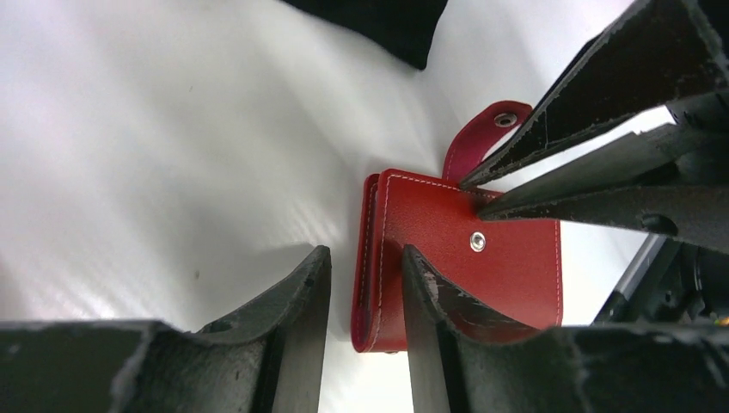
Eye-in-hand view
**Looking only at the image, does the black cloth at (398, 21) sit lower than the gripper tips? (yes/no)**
no

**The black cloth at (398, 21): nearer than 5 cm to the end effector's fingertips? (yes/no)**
no

